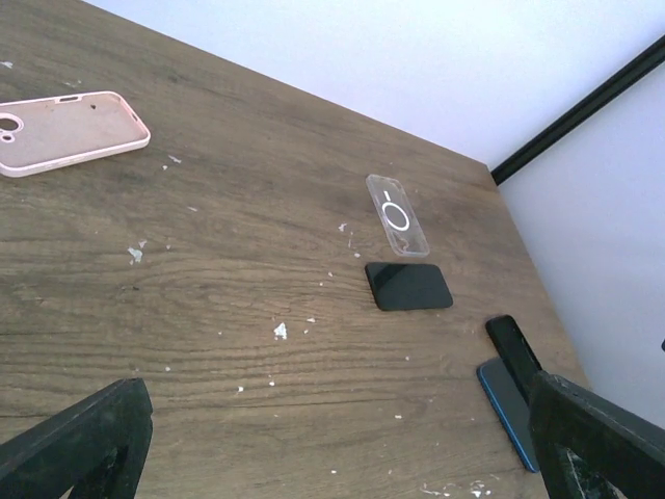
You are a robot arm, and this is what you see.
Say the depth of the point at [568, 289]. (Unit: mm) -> about 833mm
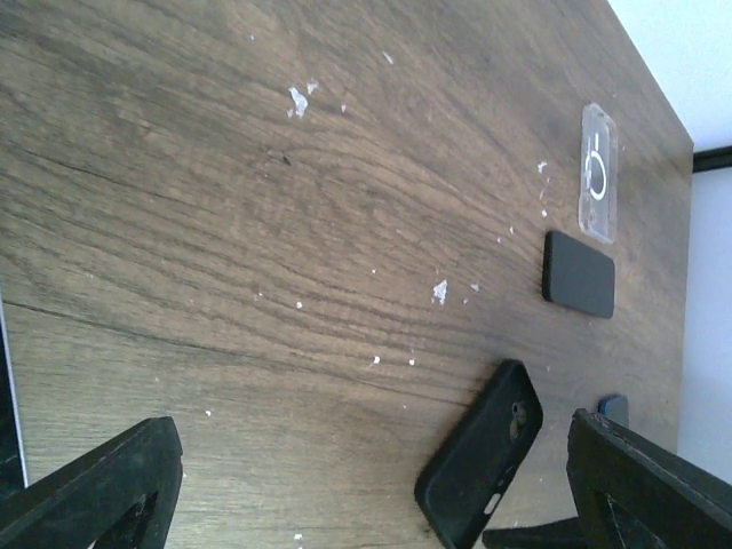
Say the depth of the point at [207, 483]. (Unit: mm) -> about 216mm
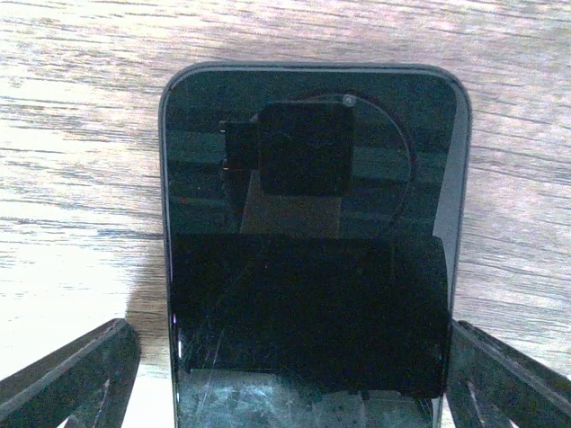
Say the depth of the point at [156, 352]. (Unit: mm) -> about 98mm
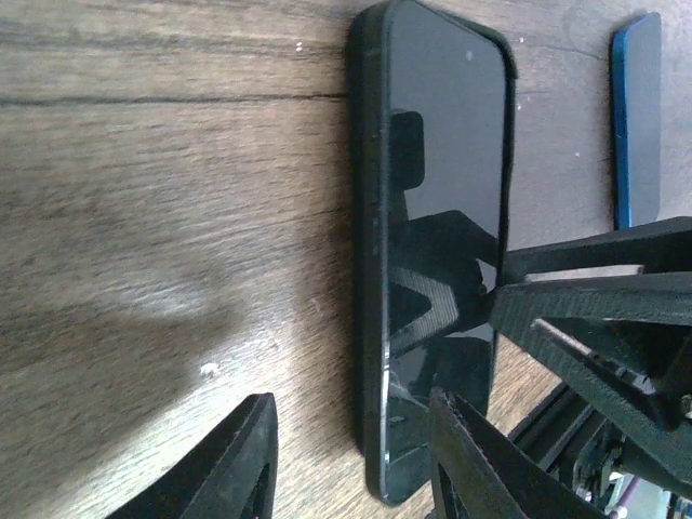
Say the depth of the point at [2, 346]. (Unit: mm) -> about 78mm
